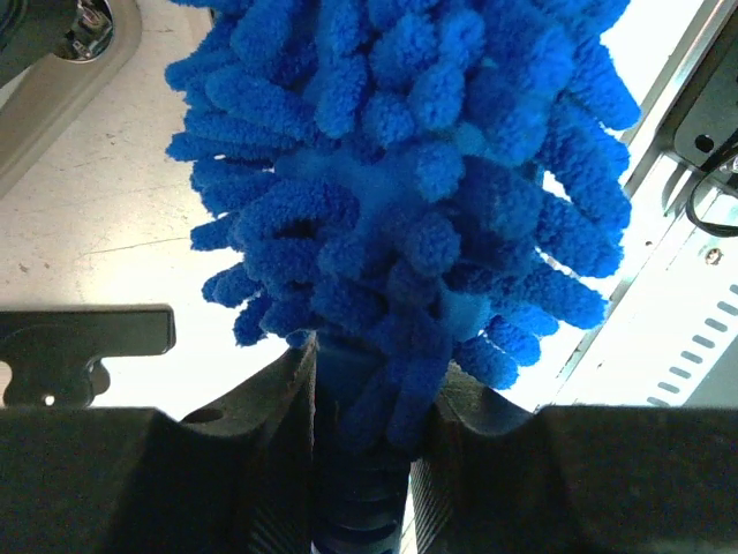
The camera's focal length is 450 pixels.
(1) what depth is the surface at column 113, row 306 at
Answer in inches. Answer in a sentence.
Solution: The surface at column 113, row 306 appears at a camera distance of 8.0 inches.
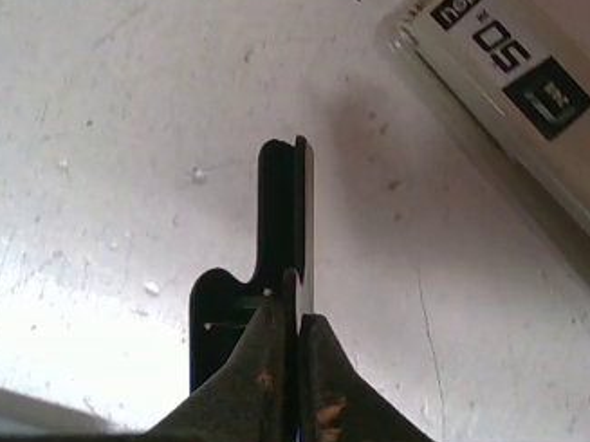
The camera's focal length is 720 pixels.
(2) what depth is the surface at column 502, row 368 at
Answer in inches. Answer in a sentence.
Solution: The surface at column 502, row 368 appears at a camera distance of 8.4 inches.
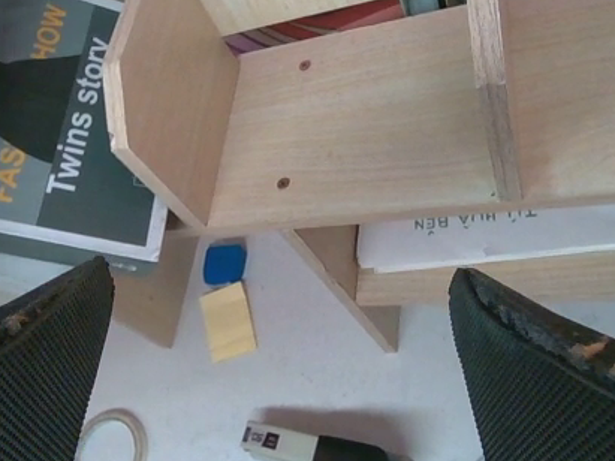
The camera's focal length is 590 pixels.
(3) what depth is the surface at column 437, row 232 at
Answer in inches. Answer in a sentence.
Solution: The surface at column 437, row 232 appears at a camera distance of 16.9 inches.
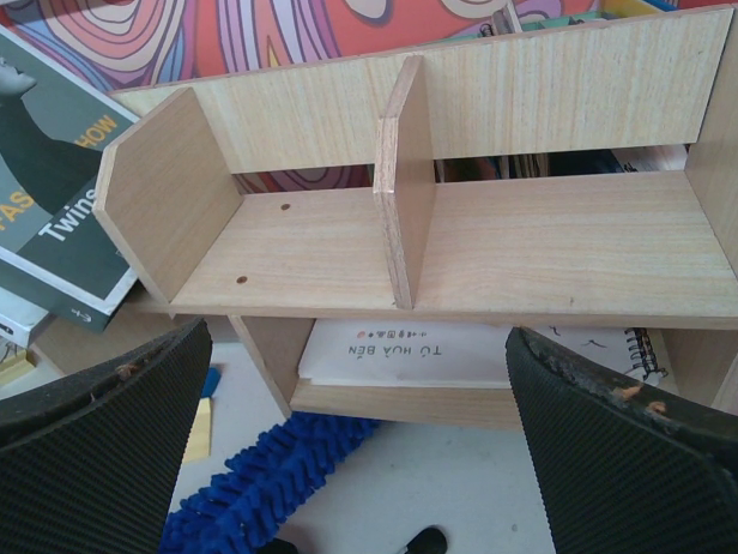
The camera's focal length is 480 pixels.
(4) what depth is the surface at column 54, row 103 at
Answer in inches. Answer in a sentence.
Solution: The surface at column 54, row 103 appears at a camera distance of 14.3 inches.
